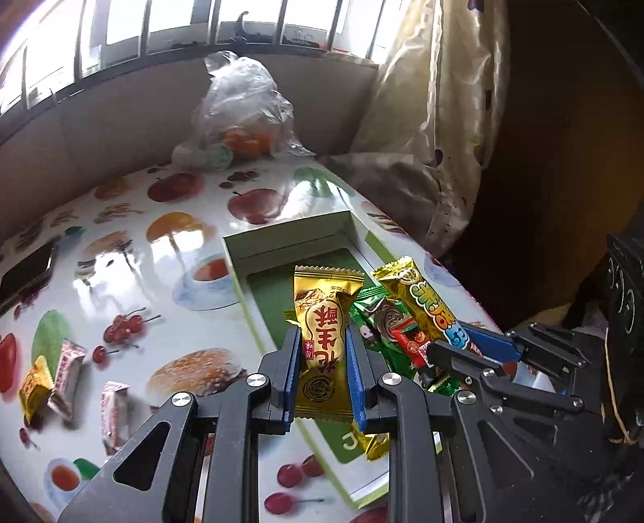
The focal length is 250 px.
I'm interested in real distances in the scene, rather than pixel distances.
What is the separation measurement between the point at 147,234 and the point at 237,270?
14.0cm

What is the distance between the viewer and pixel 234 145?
35.8 centimetres

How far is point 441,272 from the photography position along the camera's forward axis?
283mm

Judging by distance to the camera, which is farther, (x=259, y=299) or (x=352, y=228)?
(x=352, y=228)

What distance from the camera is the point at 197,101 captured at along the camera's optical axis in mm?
353

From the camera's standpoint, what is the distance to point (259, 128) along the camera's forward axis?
33.5 cm

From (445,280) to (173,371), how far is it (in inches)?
11.93

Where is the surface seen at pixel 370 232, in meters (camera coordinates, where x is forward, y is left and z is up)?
(0.259, -0.053, 0.040)

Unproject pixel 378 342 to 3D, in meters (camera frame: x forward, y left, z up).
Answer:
(0.195, -0.048, -0.060)

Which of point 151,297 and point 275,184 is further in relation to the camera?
point 275,184

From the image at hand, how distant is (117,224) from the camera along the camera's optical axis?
25.3 cm

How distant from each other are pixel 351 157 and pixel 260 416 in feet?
2.059

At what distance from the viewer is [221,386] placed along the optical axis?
166 millimetres

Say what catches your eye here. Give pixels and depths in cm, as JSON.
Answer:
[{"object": "gold peanut-candy packet", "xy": [324, 342], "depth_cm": 11.0}]

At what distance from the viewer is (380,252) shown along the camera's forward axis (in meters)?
0.252

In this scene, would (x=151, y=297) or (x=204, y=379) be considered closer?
(x=204, y=379)

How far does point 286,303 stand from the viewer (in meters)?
0.224

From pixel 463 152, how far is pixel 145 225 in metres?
0.662
